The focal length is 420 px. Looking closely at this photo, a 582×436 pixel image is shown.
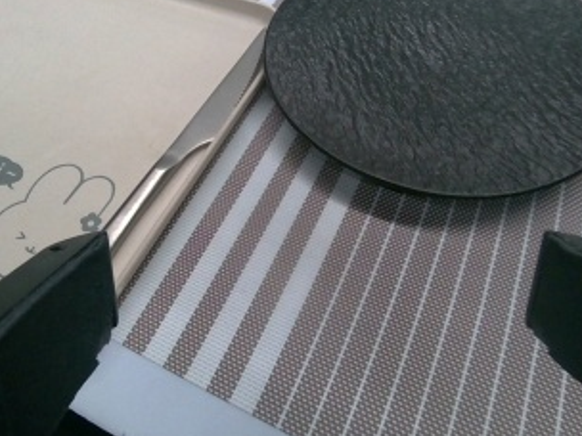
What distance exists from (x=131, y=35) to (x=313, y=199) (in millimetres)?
186

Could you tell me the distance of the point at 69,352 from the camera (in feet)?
0.236

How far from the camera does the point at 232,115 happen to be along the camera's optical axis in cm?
24.4

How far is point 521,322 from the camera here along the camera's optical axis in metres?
0.195

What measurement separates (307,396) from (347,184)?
11.3 cm

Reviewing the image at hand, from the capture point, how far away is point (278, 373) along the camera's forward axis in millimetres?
185

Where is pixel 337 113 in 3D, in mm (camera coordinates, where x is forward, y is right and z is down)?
(239, 27, -60)

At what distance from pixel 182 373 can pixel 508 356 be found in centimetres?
14.6

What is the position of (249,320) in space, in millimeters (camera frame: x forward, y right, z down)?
(197, -20, 48)

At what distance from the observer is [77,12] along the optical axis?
30.6 centimetres

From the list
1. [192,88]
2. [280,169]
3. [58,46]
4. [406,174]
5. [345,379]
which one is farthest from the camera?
[58,46]

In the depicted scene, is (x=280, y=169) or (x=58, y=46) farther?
(x=58, y=46)

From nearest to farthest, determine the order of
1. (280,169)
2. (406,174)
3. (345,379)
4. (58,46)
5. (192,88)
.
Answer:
(345,379), (406,174), (280,169), (192,88), (58,46)

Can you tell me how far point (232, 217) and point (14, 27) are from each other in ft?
0.766

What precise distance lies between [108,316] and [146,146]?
177 millimetres

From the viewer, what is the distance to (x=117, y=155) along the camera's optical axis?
0.792 feet

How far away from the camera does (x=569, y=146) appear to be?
221mm

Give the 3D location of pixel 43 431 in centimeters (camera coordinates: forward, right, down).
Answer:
(6.4, -3.9, 3.4)

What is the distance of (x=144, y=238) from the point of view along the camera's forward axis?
21.3 cm

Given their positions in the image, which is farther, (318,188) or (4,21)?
(4,21)

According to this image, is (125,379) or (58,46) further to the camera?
(58,46)

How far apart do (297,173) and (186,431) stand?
0.460 feet

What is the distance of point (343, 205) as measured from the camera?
0.227 meters
